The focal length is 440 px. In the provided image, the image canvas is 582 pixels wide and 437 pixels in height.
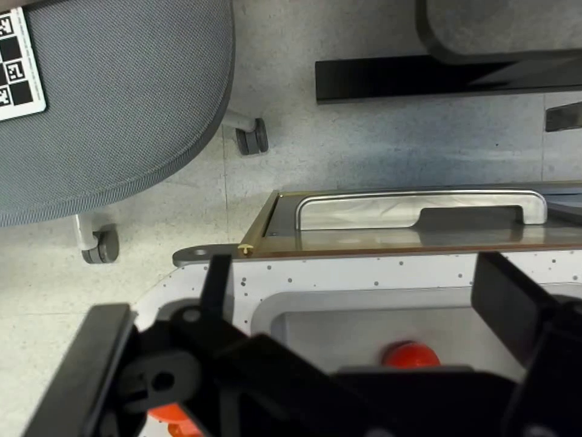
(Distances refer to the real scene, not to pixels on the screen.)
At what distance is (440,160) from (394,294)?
0.587m

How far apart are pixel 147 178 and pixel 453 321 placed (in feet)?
1.009

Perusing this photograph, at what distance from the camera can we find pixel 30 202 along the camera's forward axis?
0.422 m

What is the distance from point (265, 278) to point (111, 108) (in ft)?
0.735

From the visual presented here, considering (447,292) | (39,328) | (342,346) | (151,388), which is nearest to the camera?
(151,388)

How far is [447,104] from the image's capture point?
0.839 metres

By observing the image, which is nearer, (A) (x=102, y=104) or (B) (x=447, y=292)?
(B) (x=447, y=292)

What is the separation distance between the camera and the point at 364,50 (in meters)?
0.832

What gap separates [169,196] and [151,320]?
0.563 m

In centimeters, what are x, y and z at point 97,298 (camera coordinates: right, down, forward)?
(-39.6, 16.4, 90.2)

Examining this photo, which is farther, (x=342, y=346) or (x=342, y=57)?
(x=342, y=57)

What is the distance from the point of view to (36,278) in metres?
0.904

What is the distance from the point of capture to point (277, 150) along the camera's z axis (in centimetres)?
85.4

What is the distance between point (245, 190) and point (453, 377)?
0.782 m

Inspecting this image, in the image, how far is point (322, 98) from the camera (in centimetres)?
82.5

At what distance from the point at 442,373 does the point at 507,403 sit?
1.4cm

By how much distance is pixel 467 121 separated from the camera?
0.841 meters

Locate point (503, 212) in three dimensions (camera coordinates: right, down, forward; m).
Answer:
(0.203, -0.006, 0.431)

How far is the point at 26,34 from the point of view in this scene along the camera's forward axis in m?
0.396

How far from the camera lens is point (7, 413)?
957 millimetres

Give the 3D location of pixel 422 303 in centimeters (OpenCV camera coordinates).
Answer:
(9.4, 6.0, 32.0)

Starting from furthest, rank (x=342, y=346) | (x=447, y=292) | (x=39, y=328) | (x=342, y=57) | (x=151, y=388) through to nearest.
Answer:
1. (x=39, y=328)
2. (x=342, y=57)
3. (x=342, y=346)
4. (x=447, y=292)
5. (x=151, y=388)

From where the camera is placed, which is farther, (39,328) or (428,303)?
(39,328)
